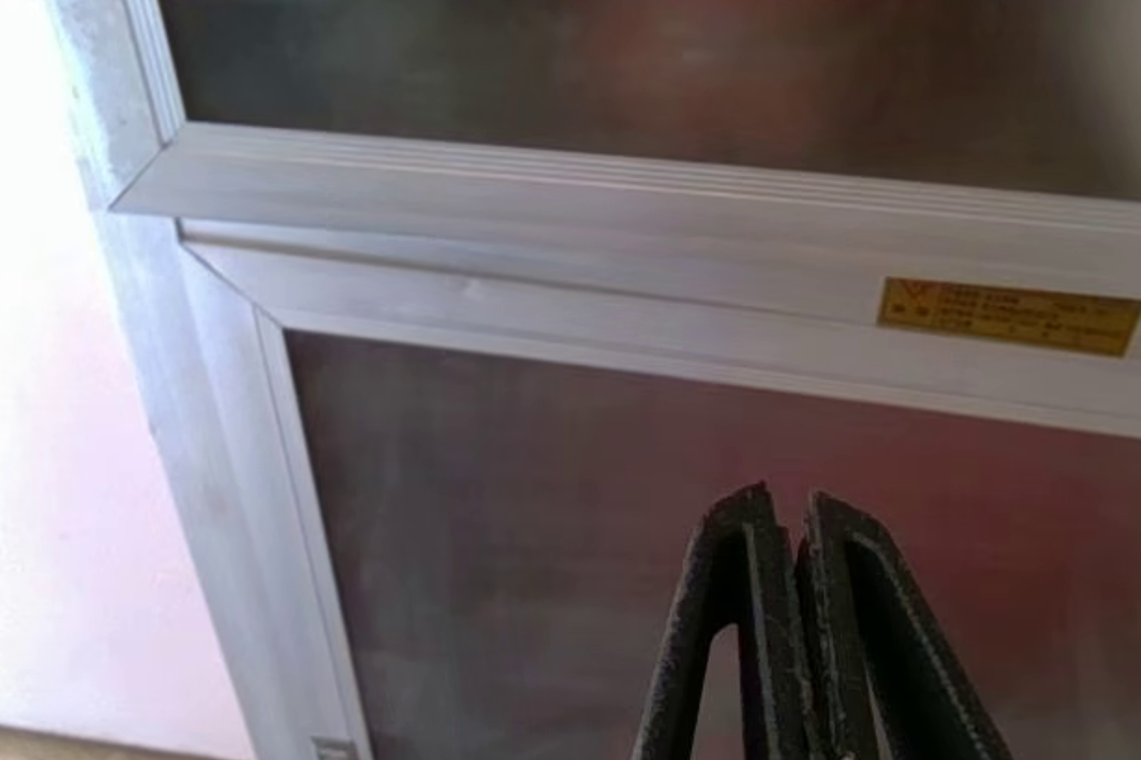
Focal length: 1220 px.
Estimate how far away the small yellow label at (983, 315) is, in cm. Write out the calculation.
Actual size ≈ 8.9 cm
Edge pixels: (880, 306), (1137, 329)
Apparent size = √((1137 − 880)² + (329 − 306)²) = 258 px
Depth = focal length × actual size / apparent size = 1220 × 8.9 / 258 = 42.1 cm
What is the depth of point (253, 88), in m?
0.405
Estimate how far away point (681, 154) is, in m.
0.399
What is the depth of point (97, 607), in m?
0.980
